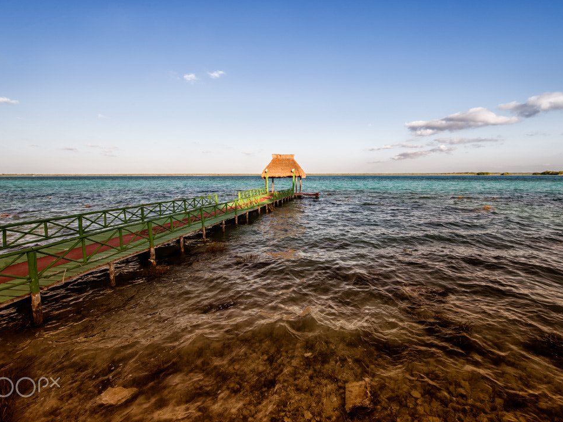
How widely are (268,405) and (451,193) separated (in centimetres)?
5535

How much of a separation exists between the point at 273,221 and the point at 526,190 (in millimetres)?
65528

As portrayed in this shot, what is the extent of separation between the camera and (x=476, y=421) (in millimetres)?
3840

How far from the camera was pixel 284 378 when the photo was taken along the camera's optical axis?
5.06m

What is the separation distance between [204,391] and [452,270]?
10321mm

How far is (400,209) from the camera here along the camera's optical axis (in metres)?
27.7

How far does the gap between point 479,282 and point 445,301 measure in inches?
96.4

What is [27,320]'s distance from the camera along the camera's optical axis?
7.59m

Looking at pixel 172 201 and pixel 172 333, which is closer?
pixel 172 333

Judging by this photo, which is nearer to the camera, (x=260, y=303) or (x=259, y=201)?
(x=260, y=303)

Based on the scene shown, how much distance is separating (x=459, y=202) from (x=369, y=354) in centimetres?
3627

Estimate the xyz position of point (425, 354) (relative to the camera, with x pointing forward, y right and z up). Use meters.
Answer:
(5.39, 3.40, -3.39)

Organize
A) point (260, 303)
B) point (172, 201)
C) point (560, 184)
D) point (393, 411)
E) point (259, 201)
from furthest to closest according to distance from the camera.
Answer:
point (560, 184), point (259, 201), point (172, 201), point (260, 303), point (393, 411)

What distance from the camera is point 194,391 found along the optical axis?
490cm

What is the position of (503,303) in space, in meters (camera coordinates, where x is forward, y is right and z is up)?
(7.20, 7.23, -3.03)

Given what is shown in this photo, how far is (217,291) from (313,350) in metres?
4.50

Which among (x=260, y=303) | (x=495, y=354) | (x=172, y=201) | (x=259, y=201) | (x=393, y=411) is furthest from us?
(x=259, y=201)

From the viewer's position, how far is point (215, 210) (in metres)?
18.7

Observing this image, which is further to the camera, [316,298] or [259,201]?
[259,201]

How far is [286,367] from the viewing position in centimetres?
535

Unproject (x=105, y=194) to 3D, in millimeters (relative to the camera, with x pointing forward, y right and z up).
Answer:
(55152, -36557, 3406)

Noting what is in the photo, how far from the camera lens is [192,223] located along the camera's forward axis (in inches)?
639

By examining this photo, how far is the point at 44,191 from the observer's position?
60.1m
